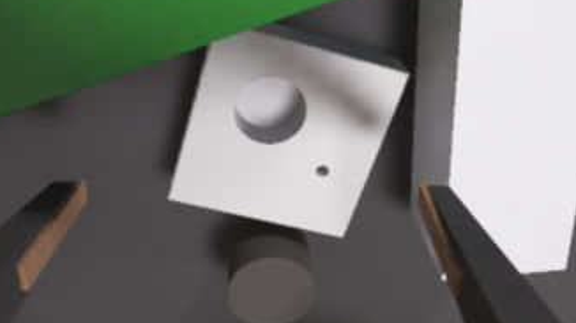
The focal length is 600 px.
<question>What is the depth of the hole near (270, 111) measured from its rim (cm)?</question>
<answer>1.2</answer>
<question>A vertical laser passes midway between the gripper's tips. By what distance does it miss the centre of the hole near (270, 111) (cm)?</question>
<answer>1.3</answer>
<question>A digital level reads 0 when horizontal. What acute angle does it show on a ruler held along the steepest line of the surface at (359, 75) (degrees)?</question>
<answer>0</answer>
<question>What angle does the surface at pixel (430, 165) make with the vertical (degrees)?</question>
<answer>0</answer>
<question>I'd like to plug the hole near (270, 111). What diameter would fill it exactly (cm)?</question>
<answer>2.2</answer>
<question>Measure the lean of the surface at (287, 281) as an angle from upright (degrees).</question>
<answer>90</answer>
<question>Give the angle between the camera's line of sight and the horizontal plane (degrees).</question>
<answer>61</answer>
